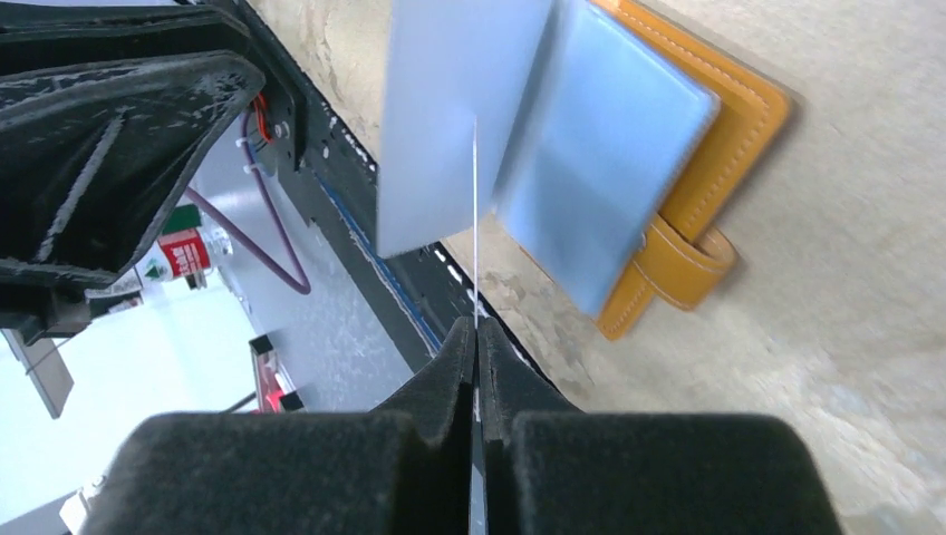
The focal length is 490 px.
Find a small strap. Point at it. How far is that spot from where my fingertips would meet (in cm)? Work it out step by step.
Where the fingertips would meet: at (476, 325), depth ≈ 15.0 cm
Small strap: at (681, 268), depth ≈ 14.4 cm
Forward = object depth − fingertip depth = 14.4 − 15.0 = -0.6 cm
Right of the fingertips ≈ 6.1 cm
Down from the fingertips ≈ -1.7 cm
Distance = √(forward² + right² + down²) = √((-0.6)² + 6.1² + (-1.7)²) = 6.4 cm
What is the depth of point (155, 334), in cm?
267.9
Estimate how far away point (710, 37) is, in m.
0.13
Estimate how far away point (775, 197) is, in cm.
12.9
